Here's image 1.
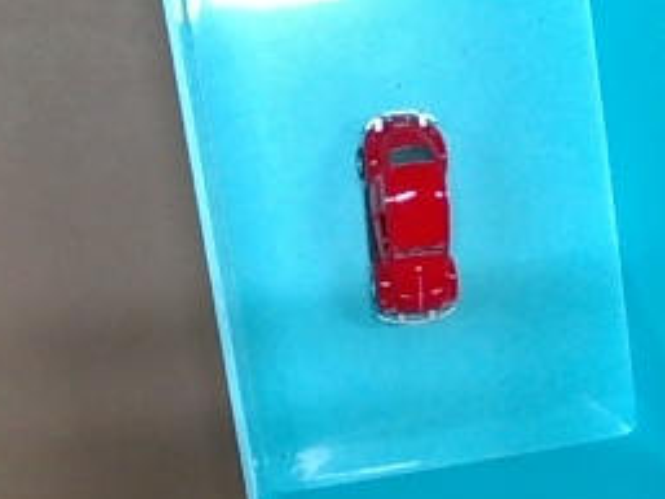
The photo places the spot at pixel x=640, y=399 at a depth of 0.60 m.
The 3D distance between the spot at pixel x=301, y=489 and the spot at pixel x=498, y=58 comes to 0.27 m.
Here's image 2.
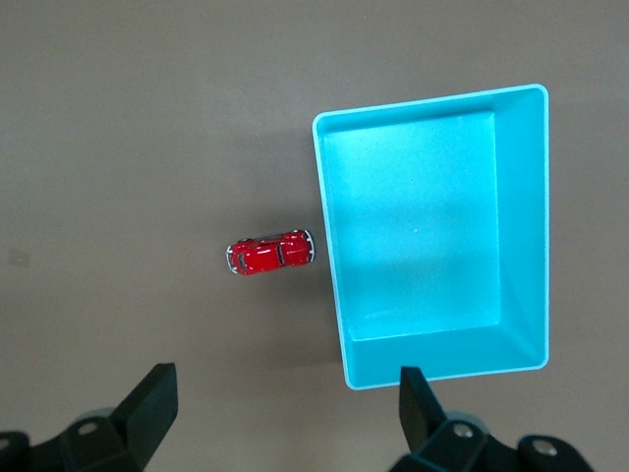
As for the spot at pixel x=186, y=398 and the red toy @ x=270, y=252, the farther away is the spot at pixel x=186, y=398.
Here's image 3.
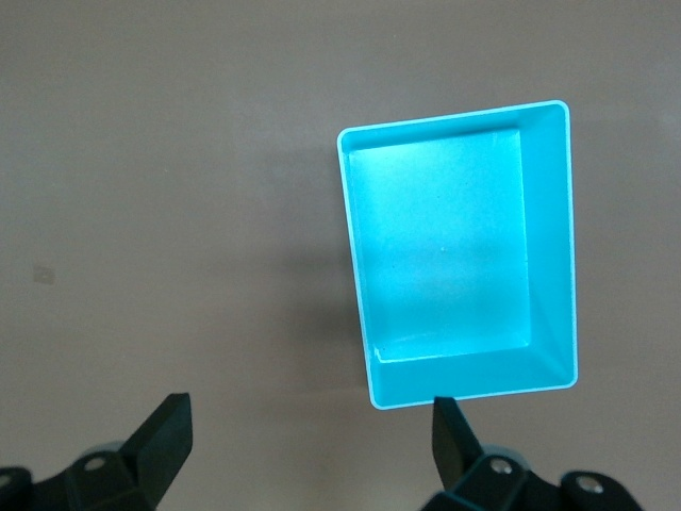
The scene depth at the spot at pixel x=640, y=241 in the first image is 0.57 m.
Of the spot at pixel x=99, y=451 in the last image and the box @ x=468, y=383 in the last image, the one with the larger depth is the box @ x=468, y=383 in the last image.
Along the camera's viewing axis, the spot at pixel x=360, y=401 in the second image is 0.56 m out.
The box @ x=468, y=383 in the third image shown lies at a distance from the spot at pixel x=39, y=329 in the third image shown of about 0.58 m.
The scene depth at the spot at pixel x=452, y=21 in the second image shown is 0.45 m.
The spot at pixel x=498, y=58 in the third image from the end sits 0.57 m from the camera.
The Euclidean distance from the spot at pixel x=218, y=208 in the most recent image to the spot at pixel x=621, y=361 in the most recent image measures 0.59 m.
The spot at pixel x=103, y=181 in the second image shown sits 0.49 m from the camera.
